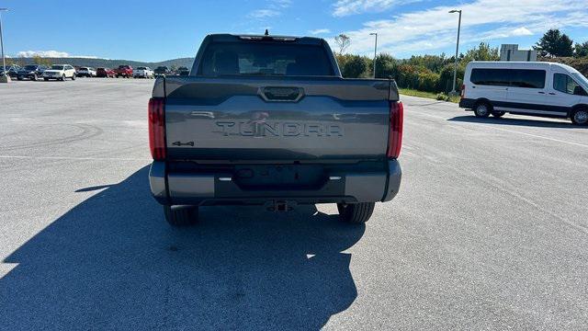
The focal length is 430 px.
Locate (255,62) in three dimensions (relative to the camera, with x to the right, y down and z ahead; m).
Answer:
(-0.48, -1.31, 5.49)

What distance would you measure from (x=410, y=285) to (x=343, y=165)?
1.12 m

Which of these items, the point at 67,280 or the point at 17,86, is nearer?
the point at 67,280

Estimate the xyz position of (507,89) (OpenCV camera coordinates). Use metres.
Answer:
(9.40, -3.33, 19.05)

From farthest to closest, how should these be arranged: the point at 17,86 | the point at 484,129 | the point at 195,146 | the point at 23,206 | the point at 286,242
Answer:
1. the point at 17,86
2. the point at 484,129
3. the point at 23,206
4. the point at 286,242
5. the point at 195,146

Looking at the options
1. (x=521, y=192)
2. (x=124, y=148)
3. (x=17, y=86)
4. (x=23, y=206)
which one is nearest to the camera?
(x=23, y=206)

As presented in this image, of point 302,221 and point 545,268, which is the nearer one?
point 545,268

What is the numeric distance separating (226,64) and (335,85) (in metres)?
2.31

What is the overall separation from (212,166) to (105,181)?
351 cm

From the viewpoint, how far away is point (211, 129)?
11.3 feet

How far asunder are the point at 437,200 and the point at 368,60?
68.0 metres

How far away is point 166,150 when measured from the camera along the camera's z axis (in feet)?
11.4

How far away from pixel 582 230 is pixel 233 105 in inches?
167

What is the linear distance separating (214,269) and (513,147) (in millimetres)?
9760

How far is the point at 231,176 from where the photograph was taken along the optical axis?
3.55m

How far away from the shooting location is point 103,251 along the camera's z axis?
392cm

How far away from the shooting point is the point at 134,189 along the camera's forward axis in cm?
600

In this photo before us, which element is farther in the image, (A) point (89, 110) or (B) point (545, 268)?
(A) point (89, 110)

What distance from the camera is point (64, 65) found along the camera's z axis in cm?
5031

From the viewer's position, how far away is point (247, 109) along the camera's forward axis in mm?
3457

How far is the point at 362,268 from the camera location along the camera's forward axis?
147 inches

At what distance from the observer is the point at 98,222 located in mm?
4672

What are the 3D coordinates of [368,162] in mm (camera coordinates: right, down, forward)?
(655, -28, 3785)
